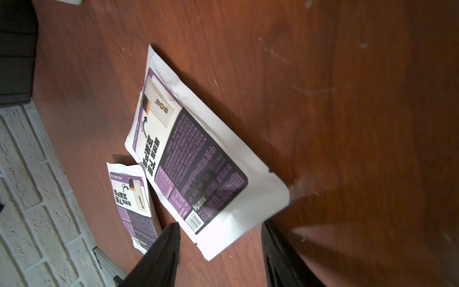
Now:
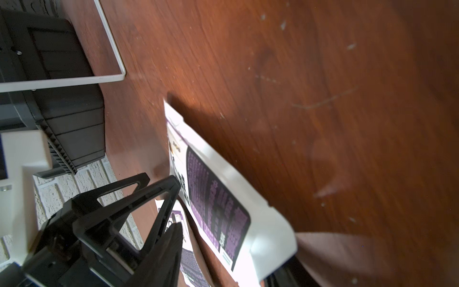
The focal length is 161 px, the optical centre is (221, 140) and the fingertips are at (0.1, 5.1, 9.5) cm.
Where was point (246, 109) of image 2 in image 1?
[245, 81]
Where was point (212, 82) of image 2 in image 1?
[212, 42]
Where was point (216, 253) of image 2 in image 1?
[177, 219]
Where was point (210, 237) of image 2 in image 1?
[179, 203]
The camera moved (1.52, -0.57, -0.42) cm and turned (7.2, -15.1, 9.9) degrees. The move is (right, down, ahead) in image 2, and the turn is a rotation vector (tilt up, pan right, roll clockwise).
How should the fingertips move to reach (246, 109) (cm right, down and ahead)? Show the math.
Same point in image 1: (245, 81)
Lens distortion: small
Without the rotation = (245, 81) rotated by (-7.2, 15.1, -9.9) degrees = (280, 93)
Shift in x = 280 - 246 = 34 px
Pixels from centre = 280 - 221 = 59 px
Depth = (focal length * move right - pixels from centre * move ahead) / shift = (161 * 1.52 - 59 * (-0.42)) / 34 = (244.72 - (-24.78)) / 34 = 269.5 / 34 = 7.9 cm
Right of the camera = (x - centre x) * depth / focal length = (246 - 221) * 7.9 / 161 = 1.2 cm
Down from the camera = (y - centre y) * depth / focal length = (109 - 140) * 7.9 / 161 = -1.5 cm
Offset = (right, down, depth) - fingertips = (1.2, -1.5, 7.9) - (0.1, 5.1, 9.5) = (1.1, -6.6, -1.6) cm
If I closed now, would that point be between the fingertips? no
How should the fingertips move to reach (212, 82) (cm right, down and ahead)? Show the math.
Same point in image 1: (212, 42)
Lens distortion: small
Without the rotation = (212, 42) rotated by (-7.2, 15.1, -9.9) degrees = (240, 67)
Shift in x = 240 - 212 = 28 px
Pixels from centre = 240 - 221 = 19 px
Depth = (focal length * move right - pixels from centre * move ahead) / shift = (161 * 1.52 - 19 * (-0.42)) / 28 = (244.72 - (-7.98)) / 28 = 252.7 / 28 = 9.0 cm
Right of the camera ~ -0.5 cm
Down from the camera ~ -3.0 cm
Offset = (right, down, depth) - fingertips = (-0.5, -3.0, 9.0) - (0.1, 5.1, 9.5) = (-0.6, -8.1, -0.5) cm
If I closed now, would that point be between the fingertips? no
